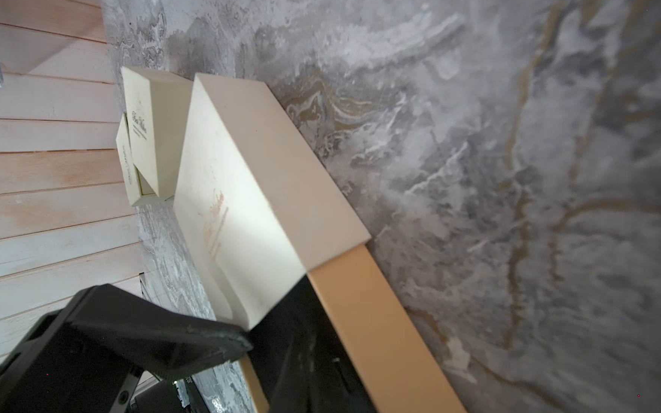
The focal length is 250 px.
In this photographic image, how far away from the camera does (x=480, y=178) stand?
0.074 m

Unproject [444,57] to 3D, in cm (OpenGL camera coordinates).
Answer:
(3.2, 3.9, -7.3)

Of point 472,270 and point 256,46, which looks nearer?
point 472,270

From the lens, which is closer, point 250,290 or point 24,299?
point 250,290

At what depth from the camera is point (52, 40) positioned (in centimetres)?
38.2

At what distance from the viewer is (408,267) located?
0.094m

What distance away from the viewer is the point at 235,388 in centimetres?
23.8

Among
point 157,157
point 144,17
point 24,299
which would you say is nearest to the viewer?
point 157,157

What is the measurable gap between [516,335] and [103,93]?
26.12 inches

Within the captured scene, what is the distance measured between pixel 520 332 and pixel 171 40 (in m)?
0.279

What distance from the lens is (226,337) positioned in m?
0.107

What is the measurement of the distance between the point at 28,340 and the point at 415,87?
170 millimetres

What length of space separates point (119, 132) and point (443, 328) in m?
0.331

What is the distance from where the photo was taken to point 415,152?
84 millimetres

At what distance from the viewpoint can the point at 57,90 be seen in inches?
15.87

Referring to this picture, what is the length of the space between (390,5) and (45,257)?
68.9 centimetres

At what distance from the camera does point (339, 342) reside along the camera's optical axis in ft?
0.245

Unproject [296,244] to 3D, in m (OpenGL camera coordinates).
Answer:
(-0.011, -0.011, -0.080)

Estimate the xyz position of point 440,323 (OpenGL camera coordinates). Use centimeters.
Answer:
(3.7, -3.6, -8.9)

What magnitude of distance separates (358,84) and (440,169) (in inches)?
1.61

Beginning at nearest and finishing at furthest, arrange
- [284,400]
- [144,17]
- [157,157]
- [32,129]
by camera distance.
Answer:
[284,400]
[157,157]
[144,17]
[32,129]

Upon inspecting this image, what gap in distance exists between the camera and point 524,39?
0.205 ft

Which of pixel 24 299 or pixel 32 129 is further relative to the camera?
pixel 24 299
